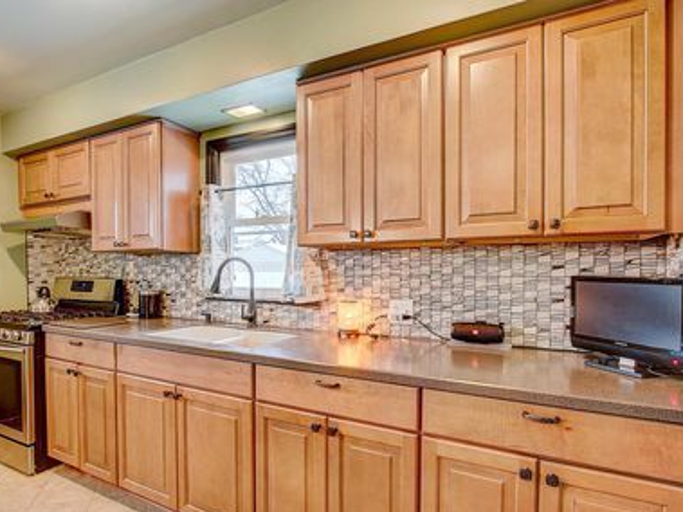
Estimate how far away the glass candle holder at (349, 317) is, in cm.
216.8
